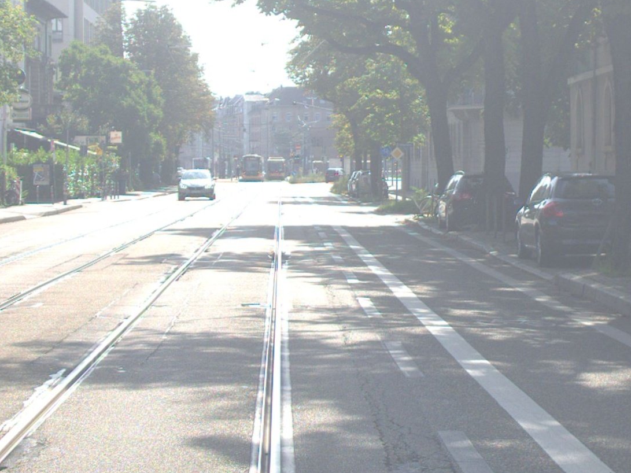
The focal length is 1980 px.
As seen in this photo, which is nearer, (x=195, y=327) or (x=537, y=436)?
(x=537, y=436)

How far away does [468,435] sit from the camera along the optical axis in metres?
11.3

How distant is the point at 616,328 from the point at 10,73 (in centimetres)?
4733

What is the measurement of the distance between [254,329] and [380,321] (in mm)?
1617

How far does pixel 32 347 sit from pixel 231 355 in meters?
1.78

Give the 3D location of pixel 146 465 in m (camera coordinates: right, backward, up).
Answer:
(-0.85, -10.06, -1.15)

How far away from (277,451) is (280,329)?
7.84 metres

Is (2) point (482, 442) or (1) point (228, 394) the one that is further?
(1) point (228, 394)

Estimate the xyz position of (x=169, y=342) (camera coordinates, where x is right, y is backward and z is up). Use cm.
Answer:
(-127, -1729, -91)

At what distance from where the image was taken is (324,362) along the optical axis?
1532cm

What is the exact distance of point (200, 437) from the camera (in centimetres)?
1117

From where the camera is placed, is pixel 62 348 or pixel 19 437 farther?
pixel 62 348

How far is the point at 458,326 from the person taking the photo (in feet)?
62.2

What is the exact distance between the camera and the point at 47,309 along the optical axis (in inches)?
817

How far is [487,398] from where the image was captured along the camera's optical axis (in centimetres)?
1319

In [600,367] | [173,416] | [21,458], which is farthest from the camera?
[600,367]

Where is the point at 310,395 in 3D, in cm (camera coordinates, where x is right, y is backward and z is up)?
(-3, -1323, -105)

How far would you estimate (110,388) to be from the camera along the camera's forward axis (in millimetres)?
13517

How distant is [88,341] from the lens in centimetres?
1713

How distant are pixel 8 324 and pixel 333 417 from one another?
24.8 ft

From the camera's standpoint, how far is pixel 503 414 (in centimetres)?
1230

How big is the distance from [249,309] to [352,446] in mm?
9771

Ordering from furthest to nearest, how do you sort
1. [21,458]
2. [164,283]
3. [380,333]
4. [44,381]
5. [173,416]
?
[164,283]
[380,333]
[44,381]
[173,416]
[21,458]
